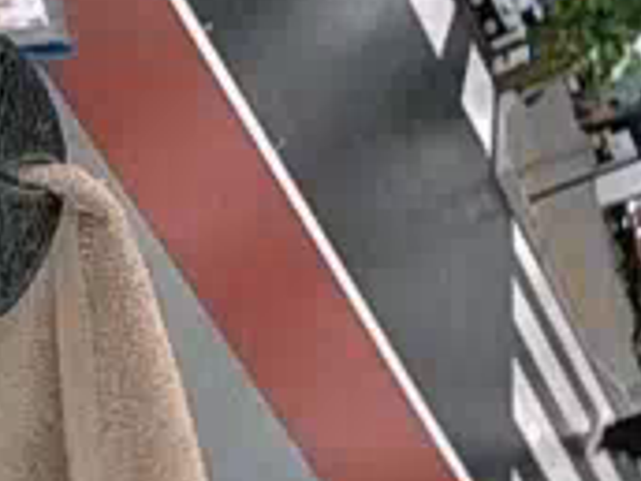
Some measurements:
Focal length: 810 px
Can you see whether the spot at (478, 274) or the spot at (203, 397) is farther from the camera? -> the spot at (478, 274)
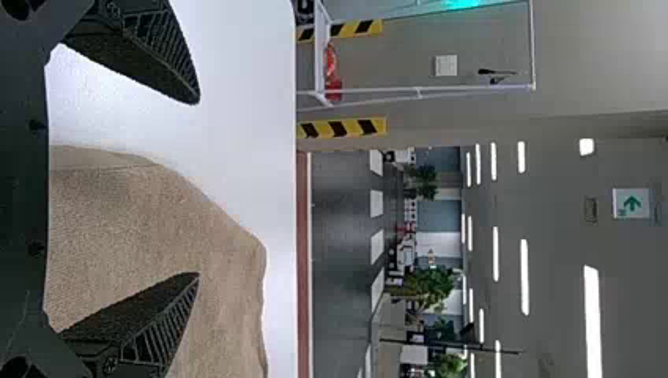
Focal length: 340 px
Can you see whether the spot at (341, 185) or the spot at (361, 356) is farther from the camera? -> the spot at (361, 356)
